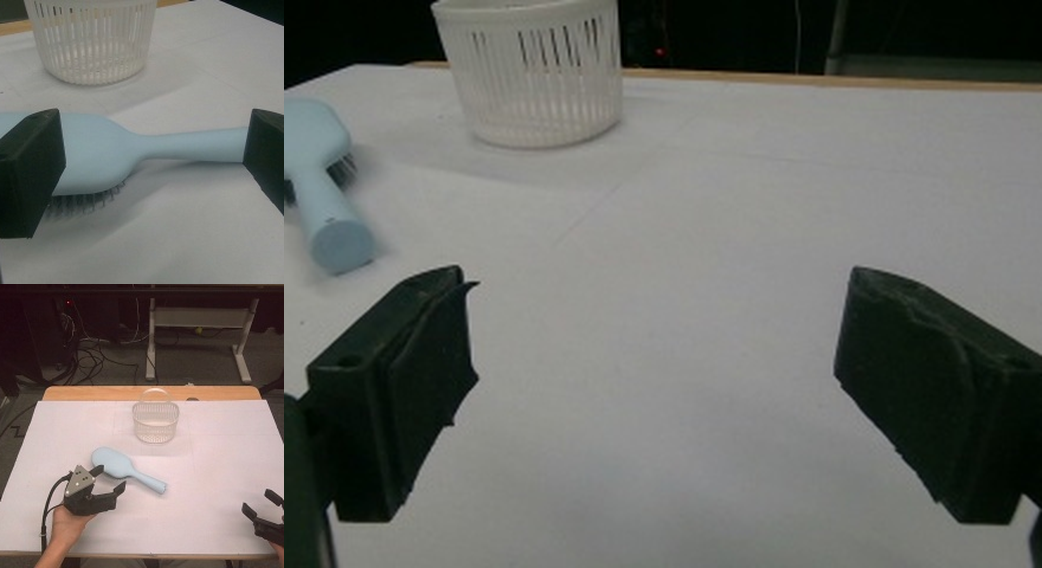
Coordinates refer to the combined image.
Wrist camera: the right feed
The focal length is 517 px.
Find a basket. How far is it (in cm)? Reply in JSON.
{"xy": [528, 72], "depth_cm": 33.6}
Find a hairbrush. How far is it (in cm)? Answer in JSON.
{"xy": [306, 178], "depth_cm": 29.6}
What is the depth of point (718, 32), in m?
1.579
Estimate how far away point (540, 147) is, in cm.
37.0
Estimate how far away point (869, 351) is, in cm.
8.8
